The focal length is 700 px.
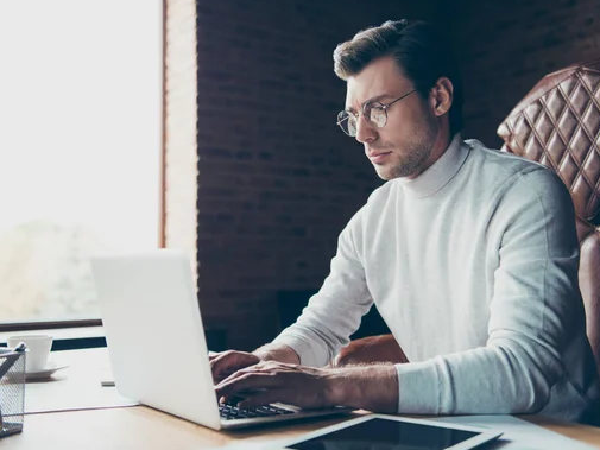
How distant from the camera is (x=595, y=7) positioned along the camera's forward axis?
412 centimetres

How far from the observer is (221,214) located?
397cm

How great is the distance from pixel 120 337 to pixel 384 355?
0.82 m

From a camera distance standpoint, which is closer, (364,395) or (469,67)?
(364,395)

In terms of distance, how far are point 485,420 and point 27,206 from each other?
10.2 feet

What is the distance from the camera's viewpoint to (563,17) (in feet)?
14.0

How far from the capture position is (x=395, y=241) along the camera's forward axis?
69.6 inches

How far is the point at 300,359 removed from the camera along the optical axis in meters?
1.60

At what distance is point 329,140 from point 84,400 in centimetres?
337

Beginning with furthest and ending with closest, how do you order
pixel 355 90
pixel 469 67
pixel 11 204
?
pixel 469 67, pixel 11 204, pixel 355 90

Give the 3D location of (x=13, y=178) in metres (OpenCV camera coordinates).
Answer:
(-1.47, -0.24, 3.61)

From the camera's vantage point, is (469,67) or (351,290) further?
(469,67)

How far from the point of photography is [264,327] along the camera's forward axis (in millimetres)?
4111

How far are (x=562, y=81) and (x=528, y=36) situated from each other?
8.78 feet

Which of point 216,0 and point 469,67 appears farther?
point 469,67

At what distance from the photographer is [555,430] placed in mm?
999

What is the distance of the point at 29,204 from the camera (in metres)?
3.65

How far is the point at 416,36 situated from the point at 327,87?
2850mm

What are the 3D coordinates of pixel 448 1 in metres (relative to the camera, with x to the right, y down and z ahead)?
(1.07, -1.60, 4.99)

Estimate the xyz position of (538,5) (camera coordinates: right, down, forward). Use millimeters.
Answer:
(1513, -1392, 4401)

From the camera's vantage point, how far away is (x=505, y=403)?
1126mm

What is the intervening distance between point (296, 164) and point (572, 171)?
2.54 metres

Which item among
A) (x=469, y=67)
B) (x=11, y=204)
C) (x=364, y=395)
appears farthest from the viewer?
(x=469, y=67)
